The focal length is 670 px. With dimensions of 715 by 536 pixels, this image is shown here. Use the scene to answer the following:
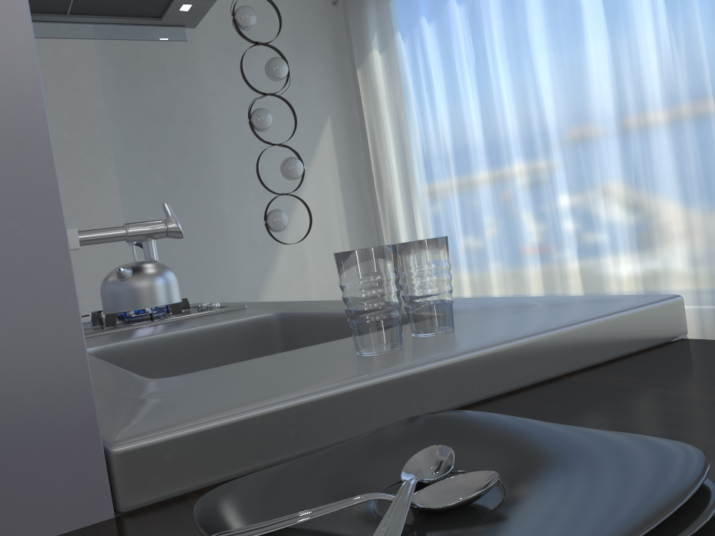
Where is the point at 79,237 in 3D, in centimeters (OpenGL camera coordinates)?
(-46, 5, -110)

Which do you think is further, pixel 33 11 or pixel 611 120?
pixel 611 120

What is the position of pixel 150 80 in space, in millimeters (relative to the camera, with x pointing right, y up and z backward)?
(-1479, 1341, -4780)

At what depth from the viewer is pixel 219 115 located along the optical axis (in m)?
5.02

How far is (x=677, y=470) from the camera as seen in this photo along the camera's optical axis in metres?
0.32

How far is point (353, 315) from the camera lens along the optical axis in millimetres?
741

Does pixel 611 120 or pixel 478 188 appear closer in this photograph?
pixel 611 120

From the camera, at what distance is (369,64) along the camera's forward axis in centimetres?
525

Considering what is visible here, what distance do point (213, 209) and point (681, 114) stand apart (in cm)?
318

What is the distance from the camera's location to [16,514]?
48 centimetres

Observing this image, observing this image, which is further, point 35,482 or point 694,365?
point 694,365

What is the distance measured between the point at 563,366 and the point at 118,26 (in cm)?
240

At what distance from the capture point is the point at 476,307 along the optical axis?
1.05m

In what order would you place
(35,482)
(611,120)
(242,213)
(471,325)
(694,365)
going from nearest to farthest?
(35,482) → (694,365) → (471,325) → (611,120) → (242,213)

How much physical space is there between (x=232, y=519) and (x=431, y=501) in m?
0.10

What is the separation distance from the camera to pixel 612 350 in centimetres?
80

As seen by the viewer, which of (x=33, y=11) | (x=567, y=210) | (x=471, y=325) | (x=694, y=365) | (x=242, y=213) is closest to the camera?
(x=694, y=365)

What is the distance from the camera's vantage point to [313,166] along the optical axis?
5.39 meters

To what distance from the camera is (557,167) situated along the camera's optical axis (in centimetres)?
377

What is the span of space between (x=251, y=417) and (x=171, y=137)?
4.57 meters

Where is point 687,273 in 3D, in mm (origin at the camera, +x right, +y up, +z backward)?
(1545, -25, -3145)

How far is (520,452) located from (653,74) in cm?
325

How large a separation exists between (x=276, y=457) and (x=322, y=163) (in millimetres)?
4962
